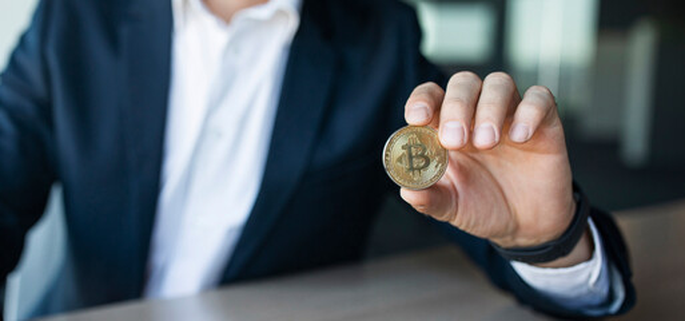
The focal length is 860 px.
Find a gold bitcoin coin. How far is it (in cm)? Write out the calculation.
Location: (414, 157)
Edges: (395, 131), (434, 182)
Apparent span = sqrt((434 - 395)**2 + (182 - 131)**2) = 64 px
Physical span ~ 3.9 cm
Depth = focal length * physical span / apparent span = 860 * 3.9 / 64 = 52.4 cm
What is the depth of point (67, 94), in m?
0.768
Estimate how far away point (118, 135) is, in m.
0.760
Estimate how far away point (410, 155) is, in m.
0.523
